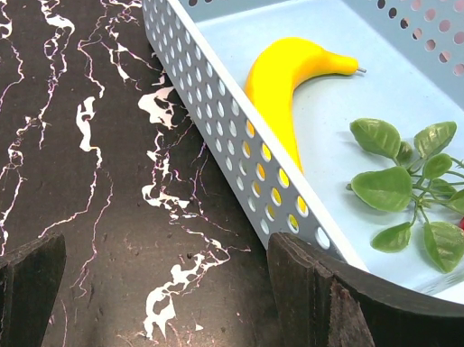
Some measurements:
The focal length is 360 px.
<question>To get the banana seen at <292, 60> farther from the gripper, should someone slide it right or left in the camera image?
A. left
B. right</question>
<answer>B</answer>
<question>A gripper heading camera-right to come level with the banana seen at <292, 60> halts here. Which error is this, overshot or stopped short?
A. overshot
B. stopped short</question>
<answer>B</answer>
